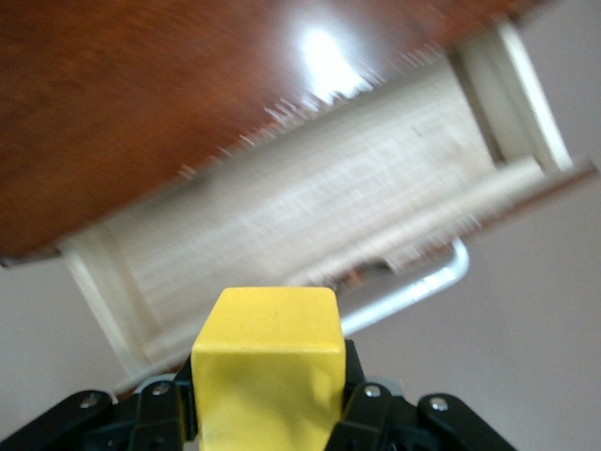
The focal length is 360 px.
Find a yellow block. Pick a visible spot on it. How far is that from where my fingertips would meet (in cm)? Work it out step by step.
Where the fingertips would meet: at (278, 359), depth ≈ 16.4 cm
Yellow block: at (269, 359), depth ≈ 12.4 cm
Forward = object depth − fingertip depth = 12.4 − 16.4 = -4.0 cm
Right of the fingertips ≈ 0.0 cm
Down from the fingertips ≈ -1.5 cm
Distance = √(forward² + right² + down²) = √((-4.0)² + 0.0² + (-1.5)²) = 4.3 cm
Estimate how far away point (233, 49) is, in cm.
18.8
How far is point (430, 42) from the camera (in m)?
0.189
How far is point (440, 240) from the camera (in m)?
0.222
